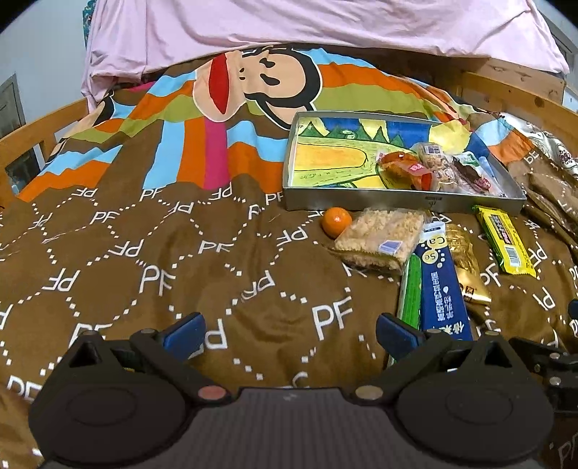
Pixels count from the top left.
Input: How far from the camera would you say the brown quilt @ (163, 260) is?
Output: About 20.7 centimetres
Input: How far from the camera would you say the surface at (211, 327) is?
Output: About 17.3 centimetres
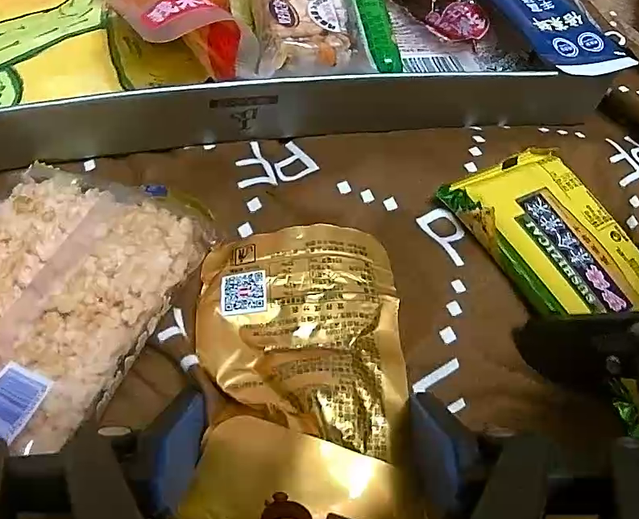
Input: How far from the camera would you say the brown blanket @ (367, 178) is?
Output: About 20.9 centimetres
Input: How far from the camera would you say the shallow metal tray @ (174, 120) is?
Output: About 19.7 centimetres
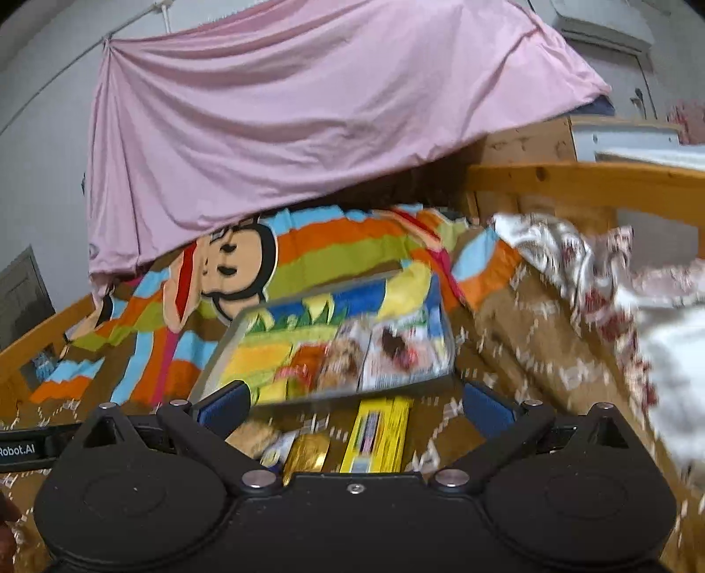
Input: How far from the camera would you say the tray @ (335, 343) is?
Output: About 41.5 centimetres
Input: How far from the camera would you say the patterned white cloth @ (617, 282) is?
Output: About 20.4 centimetres
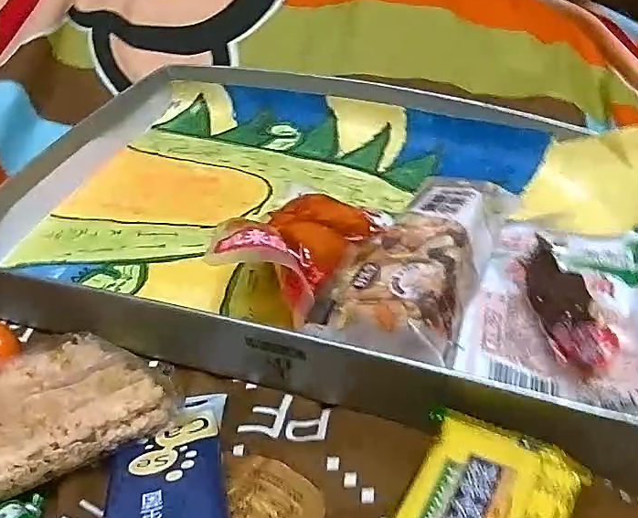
Input: How far from the camera would you say the surface at (64, 300) is?
Output: About 27.1 centimetres
Input: How far from the camera would you say the gold packet @ (268, 512) is?
Output: About 19.6 centimetres
